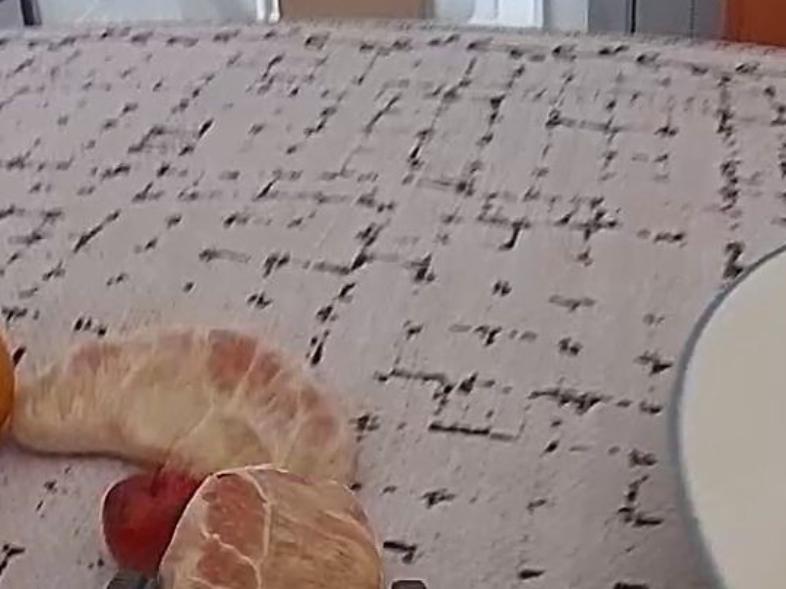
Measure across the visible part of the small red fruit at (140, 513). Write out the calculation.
Real span ≈ 2.2 cm
Endpoints: (115, 564), (162, 470)
Apparent span = √((162 - 115)² + (564 - 470)²) = 105 px
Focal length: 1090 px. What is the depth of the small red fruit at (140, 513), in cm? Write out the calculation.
Distance from the camera = focal length × real span / apparent span = 1090 × 2.2 / 105 = 22.8 cm
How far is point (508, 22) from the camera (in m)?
1.640
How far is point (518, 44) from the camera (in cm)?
48.0
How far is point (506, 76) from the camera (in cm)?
44.7
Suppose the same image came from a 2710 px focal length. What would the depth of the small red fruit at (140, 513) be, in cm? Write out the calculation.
Distance from the camera = focal length × real span / apparent span = 2710 × 2.2 / 105 = 56.8 cm
